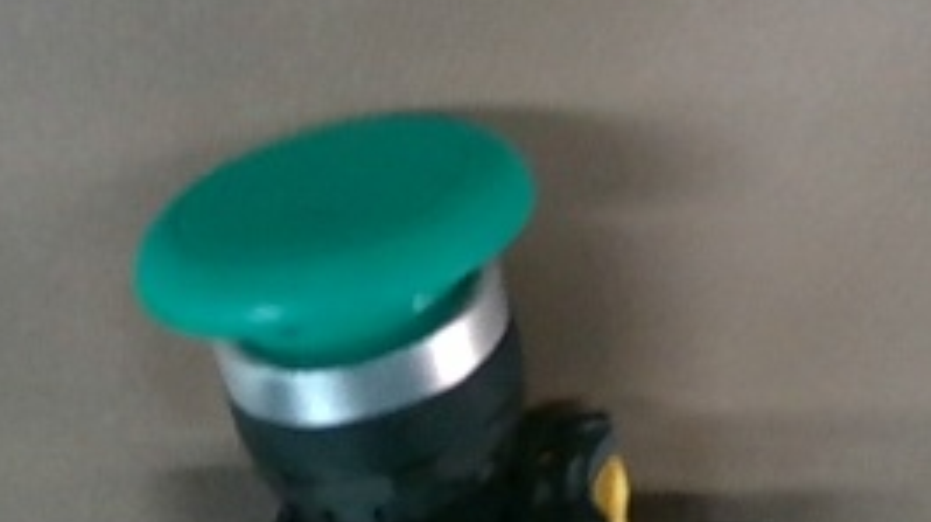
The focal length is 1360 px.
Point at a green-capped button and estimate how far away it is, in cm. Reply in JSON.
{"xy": [330, 246], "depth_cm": 12.3}
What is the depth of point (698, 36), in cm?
14.0
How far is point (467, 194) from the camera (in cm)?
12.9
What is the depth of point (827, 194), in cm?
14.3
